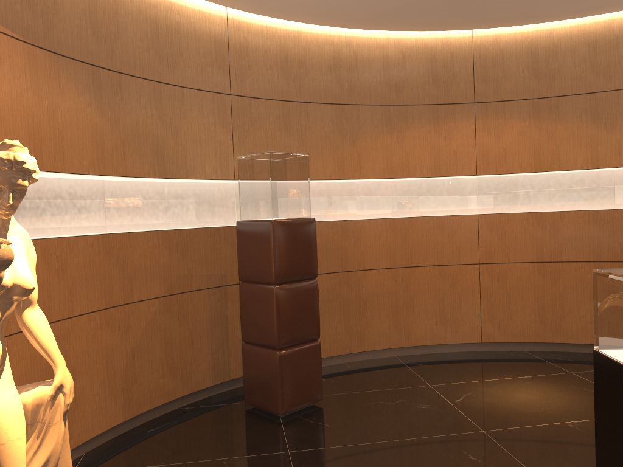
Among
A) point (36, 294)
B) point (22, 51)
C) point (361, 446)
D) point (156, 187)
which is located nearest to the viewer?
point (36, 294)

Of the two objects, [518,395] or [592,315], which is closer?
[518,395]

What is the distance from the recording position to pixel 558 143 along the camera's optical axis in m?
5.42

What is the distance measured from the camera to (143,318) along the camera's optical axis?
4029 millimetres

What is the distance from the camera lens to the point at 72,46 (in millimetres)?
3501

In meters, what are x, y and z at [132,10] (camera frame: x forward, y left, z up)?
(3.98, 1.32, 1.65)

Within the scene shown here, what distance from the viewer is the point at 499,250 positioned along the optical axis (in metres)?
5.59

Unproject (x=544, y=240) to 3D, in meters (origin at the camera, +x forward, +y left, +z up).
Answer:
(5.51, -2.37, -0.07)

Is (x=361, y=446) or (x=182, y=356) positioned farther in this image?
(x=182, y=356)

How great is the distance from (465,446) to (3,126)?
3.35 meters

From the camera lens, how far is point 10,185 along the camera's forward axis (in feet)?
6.10

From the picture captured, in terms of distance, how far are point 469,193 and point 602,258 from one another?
1417 mm

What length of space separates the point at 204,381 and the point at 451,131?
3.44 metres

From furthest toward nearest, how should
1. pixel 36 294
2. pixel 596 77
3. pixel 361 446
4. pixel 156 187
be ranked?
pixel 596 77 > pixel 156 187 > pixel 361 446 > pixel 36 294

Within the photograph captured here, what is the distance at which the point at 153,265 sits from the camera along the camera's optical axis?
4.11m

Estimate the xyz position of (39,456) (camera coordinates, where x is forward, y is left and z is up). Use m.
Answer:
(2.09, 1.05, -0.87)

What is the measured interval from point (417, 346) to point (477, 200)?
65.1 inches

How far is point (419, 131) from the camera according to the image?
5.55 metres

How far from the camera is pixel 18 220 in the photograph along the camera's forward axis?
3.05 metres

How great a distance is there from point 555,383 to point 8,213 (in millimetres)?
4339

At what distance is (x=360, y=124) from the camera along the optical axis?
5.42m

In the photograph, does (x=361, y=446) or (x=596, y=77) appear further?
(x=596, y=77)

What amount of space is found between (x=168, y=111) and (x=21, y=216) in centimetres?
156
